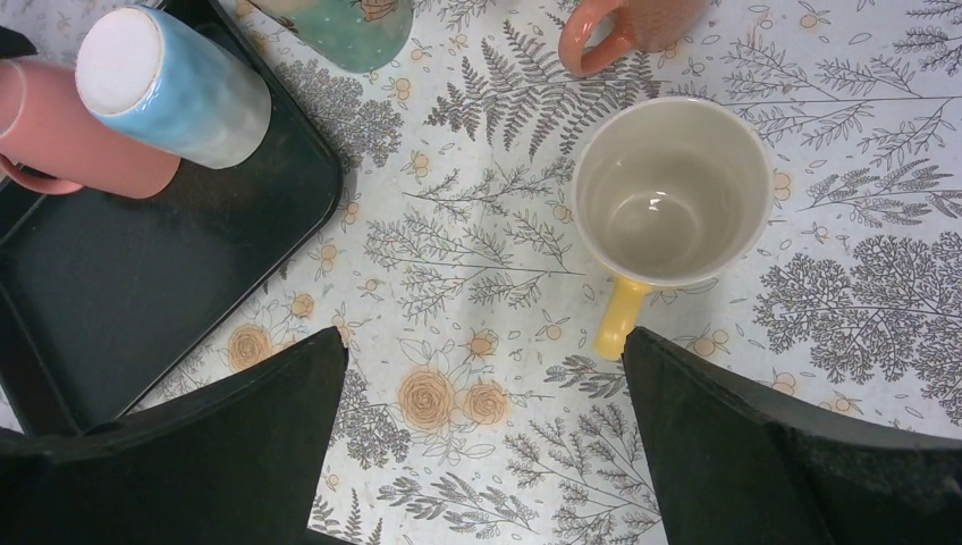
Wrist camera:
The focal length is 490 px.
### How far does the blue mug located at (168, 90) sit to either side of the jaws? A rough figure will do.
20 centimetres left

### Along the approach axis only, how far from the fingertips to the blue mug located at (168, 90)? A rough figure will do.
20 centimetres

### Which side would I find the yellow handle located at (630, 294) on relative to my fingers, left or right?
right

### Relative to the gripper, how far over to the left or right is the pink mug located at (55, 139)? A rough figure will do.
29 centimetres left

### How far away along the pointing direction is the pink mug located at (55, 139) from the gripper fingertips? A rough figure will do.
20 centimetres

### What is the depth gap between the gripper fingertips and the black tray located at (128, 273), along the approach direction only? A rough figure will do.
18 centimetres

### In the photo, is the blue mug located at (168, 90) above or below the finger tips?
above

